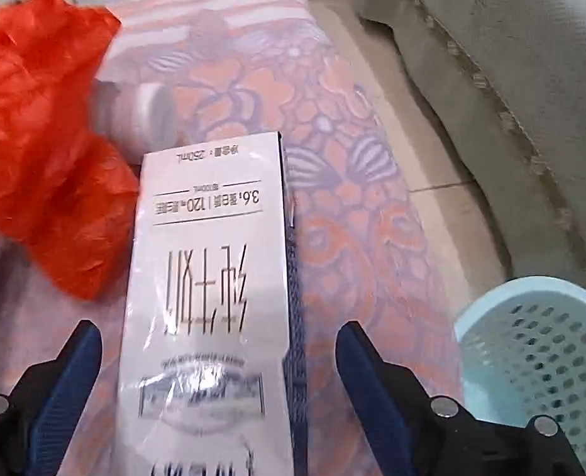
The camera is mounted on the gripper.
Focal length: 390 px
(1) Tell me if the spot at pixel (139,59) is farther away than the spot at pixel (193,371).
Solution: Yes.
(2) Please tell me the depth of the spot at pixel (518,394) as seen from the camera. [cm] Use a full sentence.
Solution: From the viewpoint of this photo, the spot at pixel (518,394) is 41.4 centimeters away.
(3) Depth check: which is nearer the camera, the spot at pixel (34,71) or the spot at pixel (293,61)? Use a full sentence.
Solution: Of the two, the spot at pixel (34,71) and the spot at pixel (293,61), the one nearest the camera is the spot at pixel (34,71).
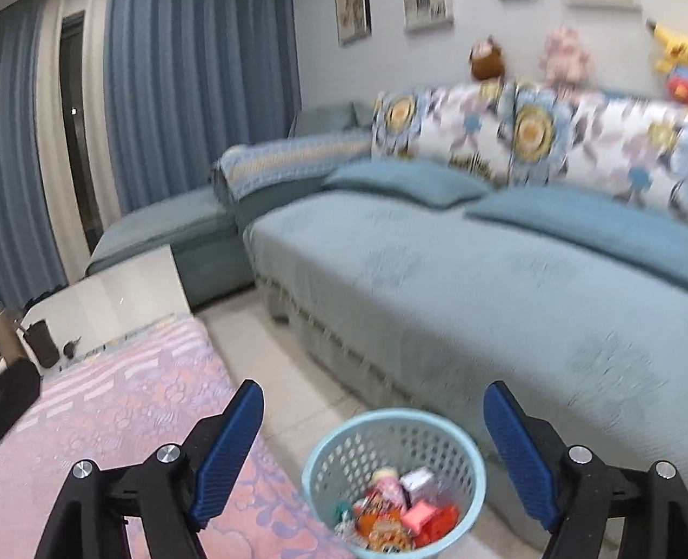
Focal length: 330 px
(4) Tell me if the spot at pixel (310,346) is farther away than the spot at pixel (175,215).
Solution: No.
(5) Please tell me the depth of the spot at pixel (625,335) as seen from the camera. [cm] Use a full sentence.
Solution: From the viewpoint of this photo, the spot at pixel (625,335) is 34.7 centimeters away.
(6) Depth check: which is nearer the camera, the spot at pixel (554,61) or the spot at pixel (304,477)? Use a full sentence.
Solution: Of the two, the spot at pixel (554,61) and the spot at pixel (304,477), the one nearest the camera is the spot at pixel (304,477).
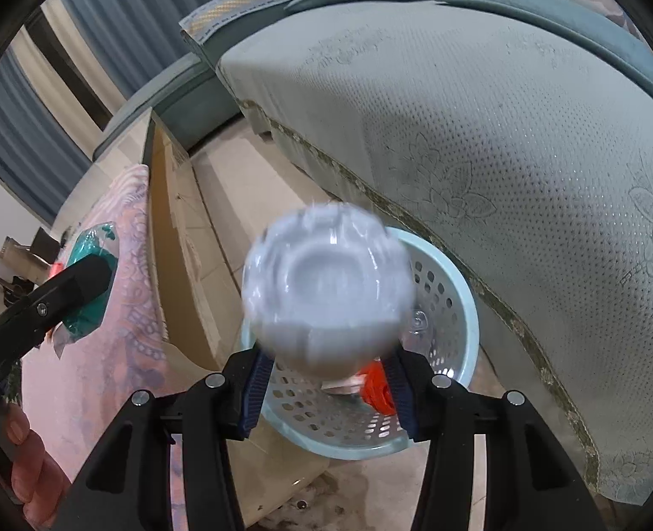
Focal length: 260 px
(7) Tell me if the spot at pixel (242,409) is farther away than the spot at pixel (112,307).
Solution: No.
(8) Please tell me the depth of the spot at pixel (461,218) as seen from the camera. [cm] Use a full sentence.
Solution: From the viewpoint of this photo, the spot at pixel (461,218) is 25.6 centimeters away.
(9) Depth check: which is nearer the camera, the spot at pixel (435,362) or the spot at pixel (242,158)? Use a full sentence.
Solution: Of the two, the spot at pixel (435,362) and the spot at pixel (242,158), the one nearest the camera is the spot at pixel (435,362).
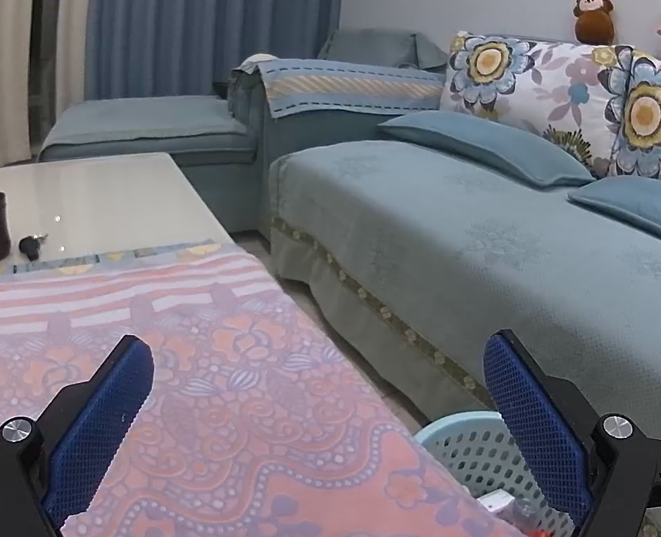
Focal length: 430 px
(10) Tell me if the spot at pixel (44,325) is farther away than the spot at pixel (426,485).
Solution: Yes.
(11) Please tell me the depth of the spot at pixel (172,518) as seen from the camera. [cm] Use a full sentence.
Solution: From the viewpoint of this photo, the spot at pixel (172,518) is 25.0 centimeters away.
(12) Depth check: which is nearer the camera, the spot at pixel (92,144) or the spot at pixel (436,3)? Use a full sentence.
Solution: Of the two, the spot at pixel (92,144) and the spot at pixel (436,3), the one nearest the camera is the spot at pixel (92,144).
